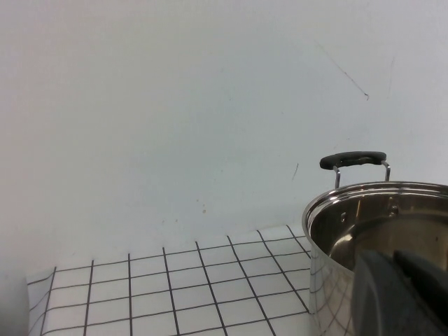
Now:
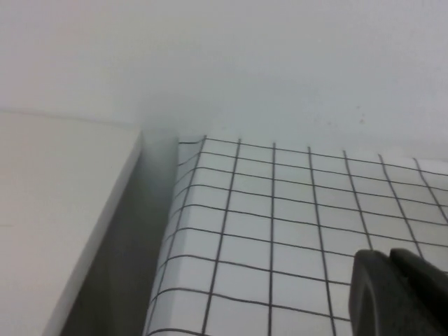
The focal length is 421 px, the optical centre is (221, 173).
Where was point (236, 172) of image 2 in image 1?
[90, 302]
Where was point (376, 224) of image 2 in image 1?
[232, 313]
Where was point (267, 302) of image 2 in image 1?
out of view
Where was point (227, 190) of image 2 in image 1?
[82, 327]
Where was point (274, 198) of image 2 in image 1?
[132, 319]
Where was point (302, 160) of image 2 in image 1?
[158, 265]
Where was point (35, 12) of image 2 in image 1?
out of view
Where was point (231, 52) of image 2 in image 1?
[58, 184]
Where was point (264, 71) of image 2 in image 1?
[98, 192]
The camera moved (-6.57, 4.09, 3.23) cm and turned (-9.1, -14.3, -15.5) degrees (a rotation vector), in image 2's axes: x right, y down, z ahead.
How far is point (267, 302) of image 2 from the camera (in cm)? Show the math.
In image 1: out of view, so can't triangulate
Depth ≈ 34.3 cm
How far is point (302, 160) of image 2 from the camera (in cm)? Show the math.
In image 1: (158, 265)
Lens distortion: small
Without the rotation = (158, 265) rotated by (9.1, 14.3, 15.5) degrees = (250, 191)
Disparity in x = 250 - 302 = -52 px
Pixels from centre = 250 - 221 = 29 px
Depth = (focal length · move right - pixels from centre · move ahead) / disparity = (421 · (-6.57) - 29 · 3.23) / (-52) = (-2765.97 - 93.67) / (-52) = -2859.64 / (-52) = 55.0 cm
